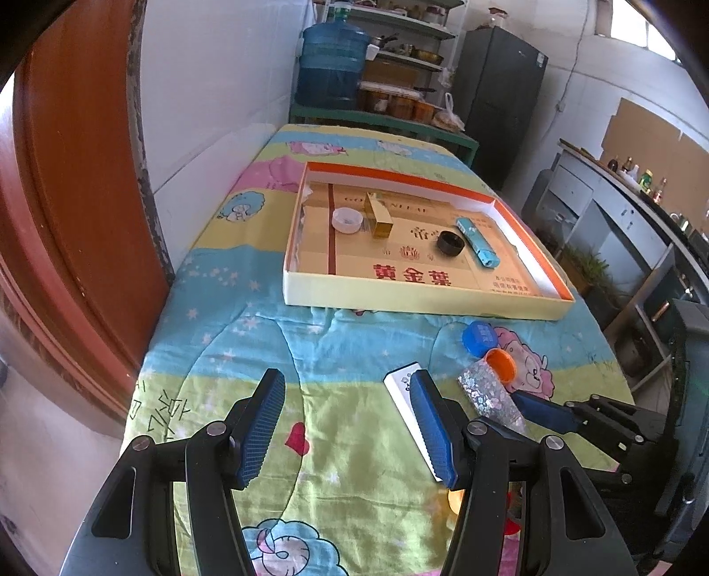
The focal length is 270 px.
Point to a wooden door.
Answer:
(66, 199)

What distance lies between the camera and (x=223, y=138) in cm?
26.3

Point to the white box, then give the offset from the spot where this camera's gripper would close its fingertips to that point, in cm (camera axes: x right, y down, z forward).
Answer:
(399,385), offset (3.1, 1.6, 3.4)

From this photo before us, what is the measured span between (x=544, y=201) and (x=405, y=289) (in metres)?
1.647

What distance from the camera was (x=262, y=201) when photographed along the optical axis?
295mm

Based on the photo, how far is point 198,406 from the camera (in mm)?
138

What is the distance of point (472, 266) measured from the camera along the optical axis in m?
0.278

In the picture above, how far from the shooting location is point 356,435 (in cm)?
14.7

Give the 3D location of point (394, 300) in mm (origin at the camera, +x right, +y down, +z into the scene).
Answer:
(34, -3, 205)

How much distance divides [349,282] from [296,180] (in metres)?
0.239

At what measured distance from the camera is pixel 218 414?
0.453ft

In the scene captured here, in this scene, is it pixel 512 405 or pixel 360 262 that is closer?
pixel 512 405

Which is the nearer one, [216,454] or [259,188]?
[216,454]

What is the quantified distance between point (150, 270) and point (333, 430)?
170 mm

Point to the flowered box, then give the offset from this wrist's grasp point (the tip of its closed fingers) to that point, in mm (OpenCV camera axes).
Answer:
[487, 394], offset (93, 25, 29)

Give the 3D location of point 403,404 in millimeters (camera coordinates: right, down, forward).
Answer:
(33, 61, 158)

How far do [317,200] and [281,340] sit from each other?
7.66 inches

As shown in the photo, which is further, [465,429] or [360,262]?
[360,262]

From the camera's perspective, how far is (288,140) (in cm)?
50.7

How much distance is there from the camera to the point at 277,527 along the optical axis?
10.3cm
